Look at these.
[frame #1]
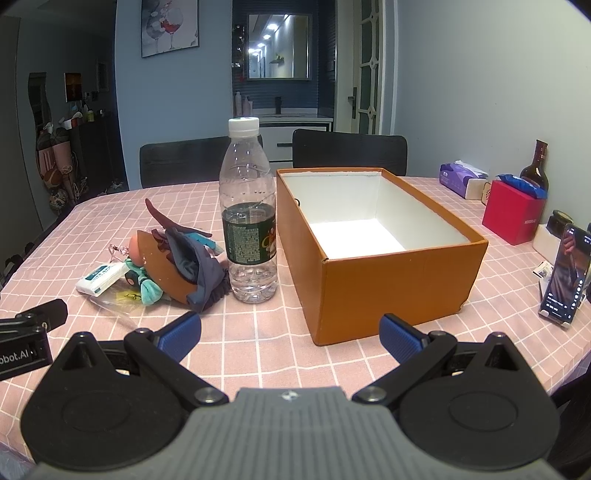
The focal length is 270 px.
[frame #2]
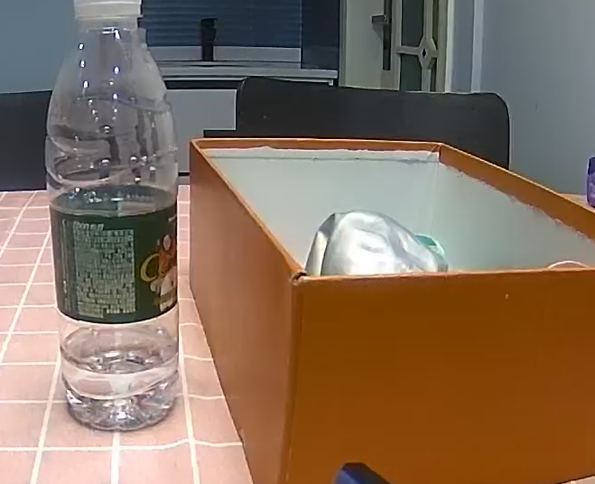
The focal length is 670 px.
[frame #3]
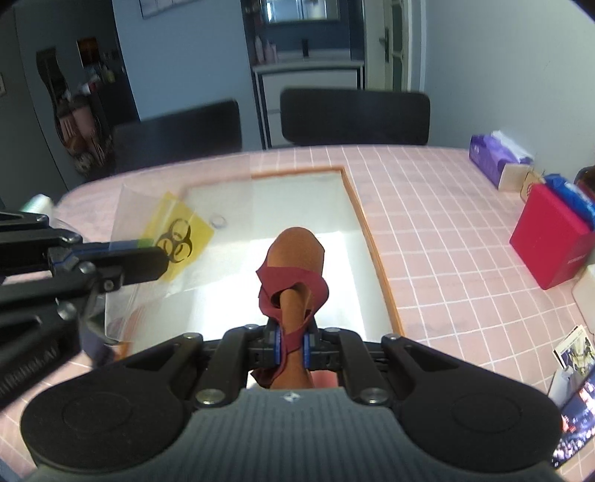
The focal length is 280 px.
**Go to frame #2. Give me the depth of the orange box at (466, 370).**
About 0.273 metres.

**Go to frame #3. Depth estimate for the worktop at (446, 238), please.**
About 0.403 metres.

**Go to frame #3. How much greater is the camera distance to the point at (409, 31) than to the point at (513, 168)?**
About 0.377 metres.

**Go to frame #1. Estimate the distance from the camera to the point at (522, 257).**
About 0.454 metres.

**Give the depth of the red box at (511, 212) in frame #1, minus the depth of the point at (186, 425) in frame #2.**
0.140 metres.

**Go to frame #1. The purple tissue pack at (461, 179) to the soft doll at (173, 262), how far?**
About 0.824 metres.

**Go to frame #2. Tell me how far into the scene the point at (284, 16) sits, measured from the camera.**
About 2.713 metres.

